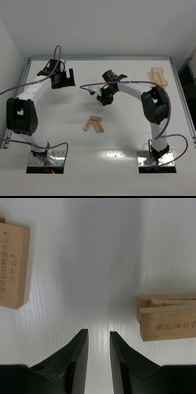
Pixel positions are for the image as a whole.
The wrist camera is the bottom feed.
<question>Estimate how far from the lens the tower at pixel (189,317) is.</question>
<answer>About 142 mm from the camera.</answer>
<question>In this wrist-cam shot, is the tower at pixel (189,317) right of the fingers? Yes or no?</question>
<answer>yes</answer>
